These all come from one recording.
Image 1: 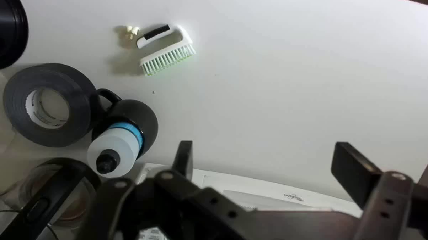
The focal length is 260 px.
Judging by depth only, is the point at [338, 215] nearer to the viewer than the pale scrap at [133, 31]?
Yes.
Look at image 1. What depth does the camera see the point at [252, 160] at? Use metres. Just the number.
0.568
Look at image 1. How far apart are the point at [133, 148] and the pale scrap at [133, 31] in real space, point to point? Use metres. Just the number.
0.218
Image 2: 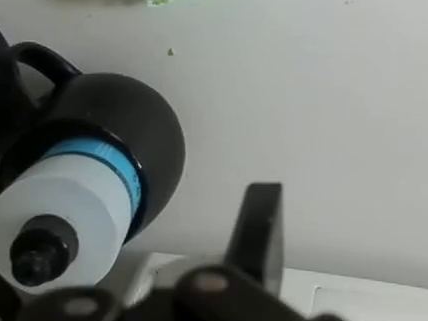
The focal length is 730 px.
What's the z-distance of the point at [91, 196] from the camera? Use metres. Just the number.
0.376
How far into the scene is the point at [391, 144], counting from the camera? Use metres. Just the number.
0.523
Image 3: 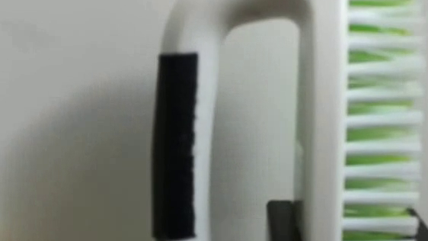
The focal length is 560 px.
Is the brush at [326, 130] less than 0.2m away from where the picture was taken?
Yes.
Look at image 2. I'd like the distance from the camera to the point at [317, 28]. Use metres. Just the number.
0.499
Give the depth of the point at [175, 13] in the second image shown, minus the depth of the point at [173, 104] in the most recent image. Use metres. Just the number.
0.370
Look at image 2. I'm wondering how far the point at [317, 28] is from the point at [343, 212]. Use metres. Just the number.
0.142
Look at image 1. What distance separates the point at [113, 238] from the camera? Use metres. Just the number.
0.080
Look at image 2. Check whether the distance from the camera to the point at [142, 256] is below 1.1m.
Yes.
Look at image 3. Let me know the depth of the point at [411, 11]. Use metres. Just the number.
0.135
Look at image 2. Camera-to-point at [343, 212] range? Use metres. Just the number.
0.549
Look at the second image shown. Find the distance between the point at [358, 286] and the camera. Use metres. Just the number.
0.536
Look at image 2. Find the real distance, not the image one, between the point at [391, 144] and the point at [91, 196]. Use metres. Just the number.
0.240
